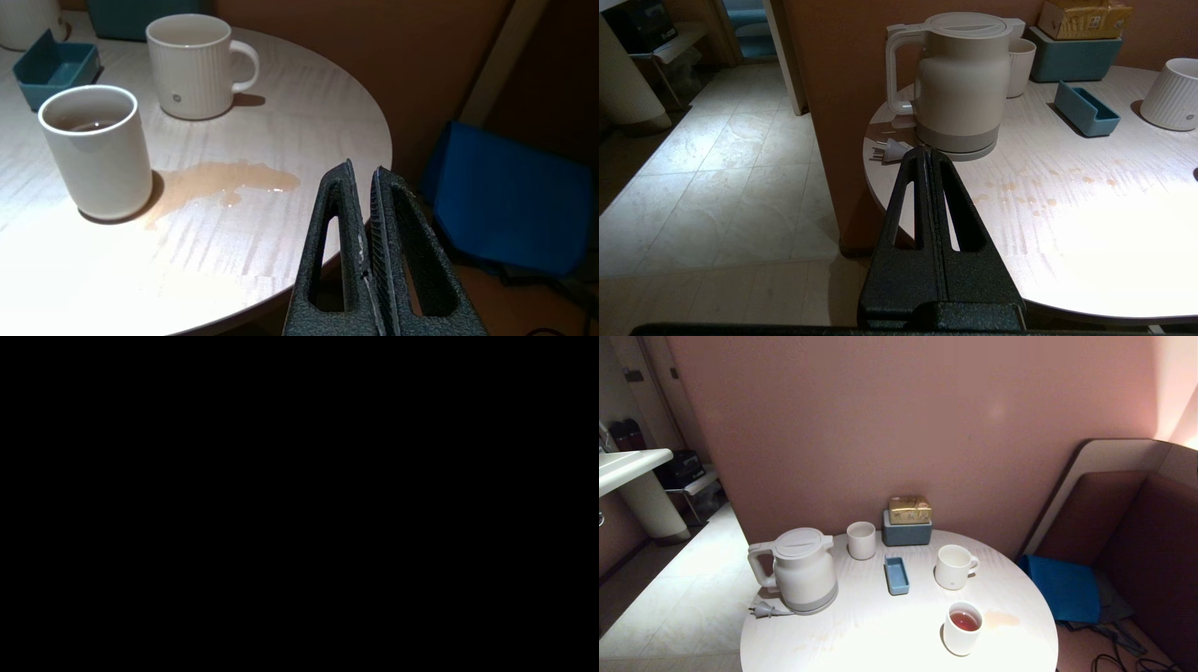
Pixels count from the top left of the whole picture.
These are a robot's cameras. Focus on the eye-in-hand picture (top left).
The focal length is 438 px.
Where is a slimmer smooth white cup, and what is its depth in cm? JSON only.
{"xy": [96, 153], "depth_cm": 33.8}
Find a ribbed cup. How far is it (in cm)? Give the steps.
Position in the image: (192, 64)
Opposite edges: (152, 73), (258, 56)
Apparent span = sqrt((258 - 152)^2 + (73 - 56)^2) = 107 px
Real span ≈ 12.3 cm
Distance from the camera = focal length * real span / apparent span = 438 * 12.3 / 107 = 50.3 cm
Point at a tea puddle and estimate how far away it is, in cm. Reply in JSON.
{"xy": [221, 179], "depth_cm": 45.3}
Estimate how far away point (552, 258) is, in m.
0.751
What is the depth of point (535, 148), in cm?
89.4
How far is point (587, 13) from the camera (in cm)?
71.1
